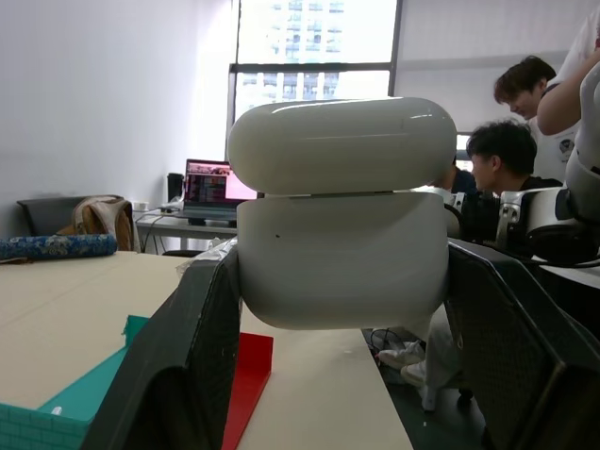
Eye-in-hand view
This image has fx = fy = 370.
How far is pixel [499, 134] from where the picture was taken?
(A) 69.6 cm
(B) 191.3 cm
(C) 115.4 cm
(C) 115.4 cm

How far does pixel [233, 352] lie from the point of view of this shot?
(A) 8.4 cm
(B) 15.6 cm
(A) 8.4 cm

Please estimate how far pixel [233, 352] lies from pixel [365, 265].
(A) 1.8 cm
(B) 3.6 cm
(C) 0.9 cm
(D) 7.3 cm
(B) 3.6 cm

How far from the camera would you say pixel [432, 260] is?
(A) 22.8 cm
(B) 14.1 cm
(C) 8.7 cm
(C) 8.7 cm

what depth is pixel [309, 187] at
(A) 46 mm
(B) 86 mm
(B) 86 mm

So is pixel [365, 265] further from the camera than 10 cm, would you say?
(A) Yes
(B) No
(B) No

